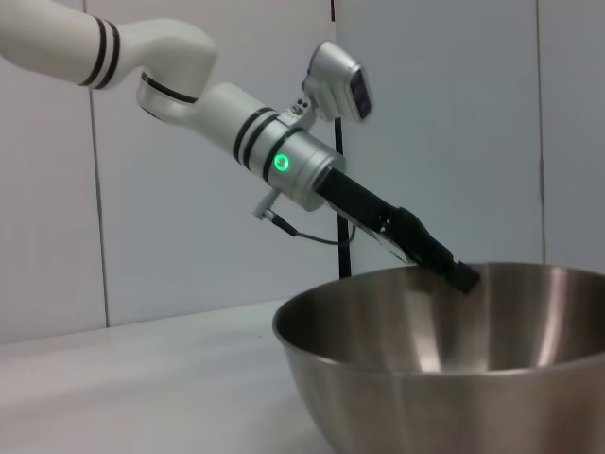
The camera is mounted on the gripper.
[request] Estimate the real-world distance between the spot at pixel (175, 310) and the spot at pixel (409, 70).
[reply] 506 millimeters
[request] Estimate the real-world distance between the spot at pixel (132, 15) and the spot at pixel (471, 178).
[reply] 524 millimeters
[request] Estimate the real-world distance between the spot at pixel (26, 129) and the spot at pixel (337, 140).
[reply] 486 millimeters
